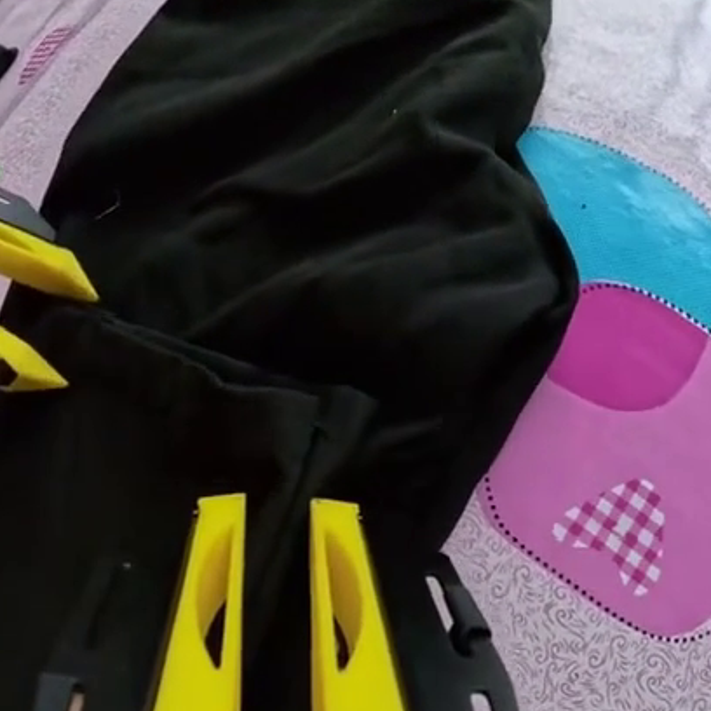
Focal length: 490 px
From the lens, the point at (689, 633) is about 157 millimeters away.
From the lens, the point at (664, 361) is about 197 millimeters away.
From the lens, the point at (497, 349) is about 178 millimeters away.
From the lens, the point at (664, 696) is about 149 millimeters away.
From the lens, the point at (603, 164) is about 233 millimeters away.
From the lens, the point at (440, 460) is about 183 millimeters away.
